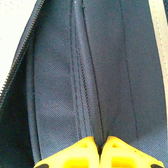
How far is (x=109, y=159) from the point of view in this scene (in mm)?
66

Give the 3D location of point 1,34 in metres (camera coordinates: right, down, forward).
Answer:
(-0.311, -0.190, 0.639)

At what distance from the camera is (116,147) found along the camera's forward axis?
0.078m

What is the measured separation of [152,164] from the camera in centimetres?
6.0

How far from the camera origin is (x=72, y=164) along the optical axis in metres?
0.070

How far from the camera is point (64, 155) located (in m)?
0.071

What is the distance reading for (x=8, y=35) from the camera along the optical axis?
2.021ft

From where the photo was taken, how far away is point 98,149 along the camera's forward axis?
0.078 m

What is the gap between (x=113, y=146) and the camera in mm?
79

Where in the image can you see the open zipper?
(7,96)
